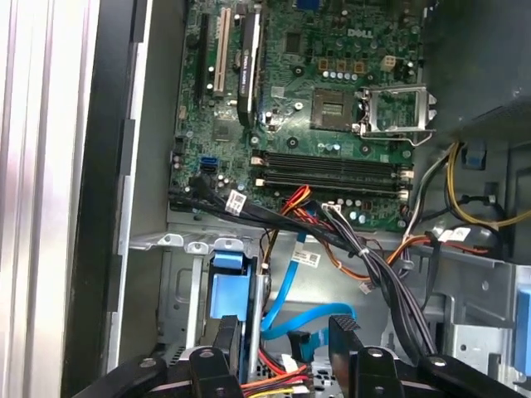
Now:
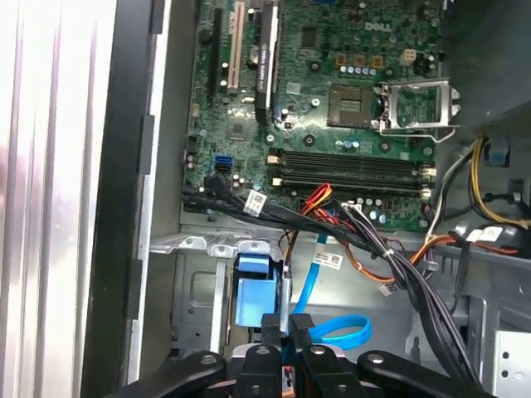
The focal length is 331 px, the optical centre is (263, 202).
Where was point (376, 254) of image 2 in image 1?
[353, 252]
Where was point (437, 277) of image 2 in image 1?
[414, 275]
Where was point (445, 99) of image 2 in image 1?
[423, 104]
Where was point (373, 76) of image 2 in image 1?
[355, 81]
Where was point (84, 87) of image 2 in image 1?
[74, 88]
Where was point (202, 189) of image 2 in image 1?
[187, 189]
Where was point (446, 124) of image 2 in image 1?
[424, 129]
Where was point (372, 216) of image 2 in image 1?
[353, 217]
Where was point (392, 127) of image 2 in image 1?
[373, 130]
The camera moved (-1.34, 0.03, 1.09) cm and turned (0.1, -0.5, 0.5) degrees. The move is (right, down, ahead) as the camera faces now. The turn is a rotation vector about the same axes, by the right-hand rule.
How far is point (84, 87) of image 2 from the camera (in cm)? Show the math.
Match in image 1: (74, 88)
Lens distortion: small
Corrected for the turn = (74, 88) rotated by (-0.1, 0.5, -0.5) degrees = (77, 91)
Disparity in x = 77 - 84 = -7 px, too small to triangulate
Estimated depth ~ 34.4 cm
